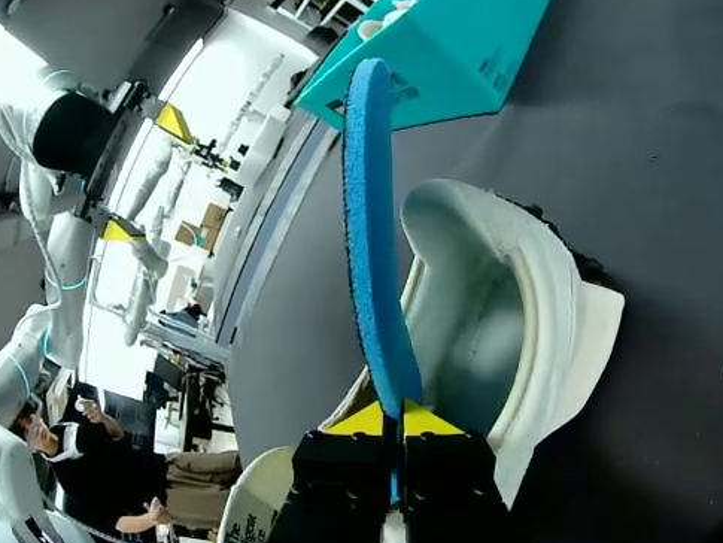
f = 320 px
[request] From the viewpoint of this shot, is the point at (440, 230) under 0.09 m away?
[reply] no
[request] What is the Euclidean distance between the point at (377, 182) and the point at (486, 270)? Reply in plain English.
[reply] ~0.069 m
[request] Report the depth value at the point at (547, 479). Reply in plain English.
[reply] I'd say 0.123 m.
[request] Depth of the point at (218, 108) from the viewer? Reply in plain English.
[reply] It's 3.719 m away.
[request] distance from camera to the point at (413, 58)? Reply in plain English.
[reply] Close to 0.248 m.
